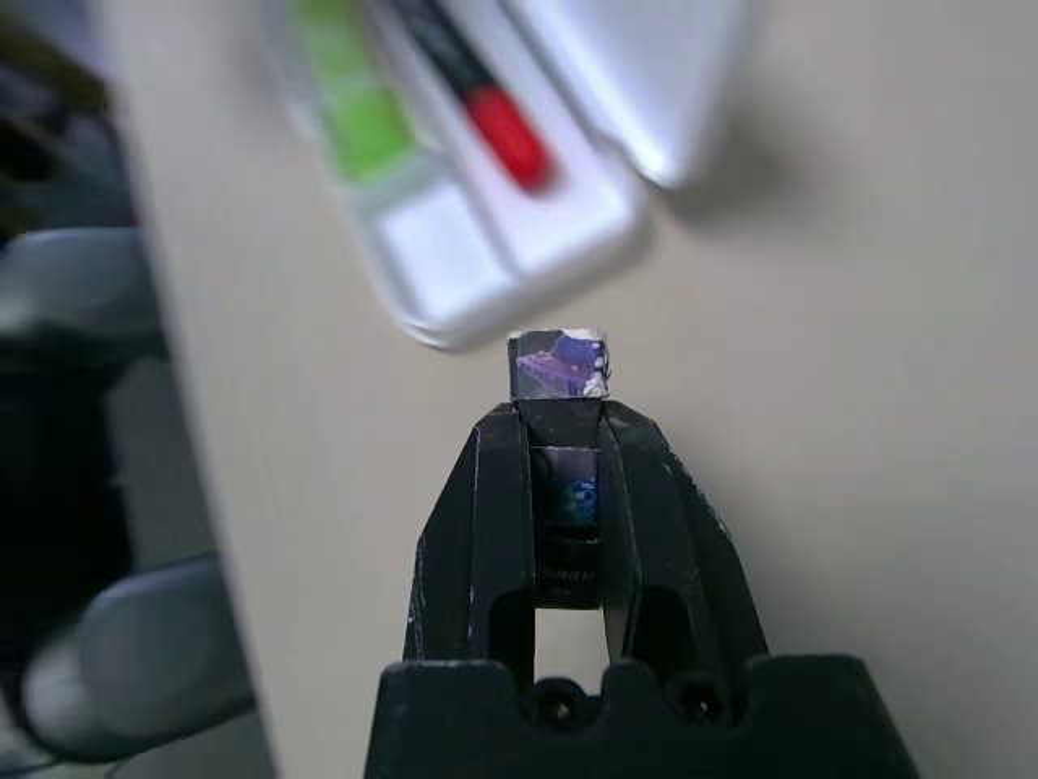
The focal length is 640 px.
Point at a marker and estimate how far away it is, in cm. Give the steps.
Pixel: (498, 120)
Endpoints: (459, 99), (492, 75)
Span in pixels = √((492 - 459)² + (99 - 75)²) = 41 px
Physical span ≈ 1.4 cm
Depth = focal length · physical span / span in pixels = 640 · 1.4 / 41 = 21.9 cm
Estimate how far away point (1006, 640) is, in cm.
15.5
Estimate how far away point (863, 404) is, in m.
0.178
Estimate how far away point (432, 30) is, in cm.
22.7
